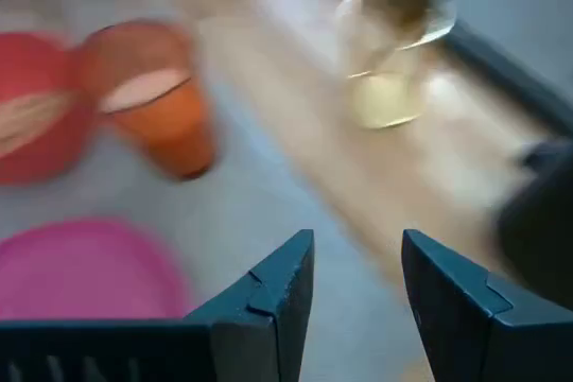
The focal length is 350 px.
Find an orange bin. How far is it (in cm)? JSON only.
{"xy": [138, 77], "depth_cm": 27.0}
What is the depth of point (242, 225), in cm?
29.4
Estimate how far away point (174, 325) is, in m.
0.04
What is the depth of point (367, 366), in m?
0.24
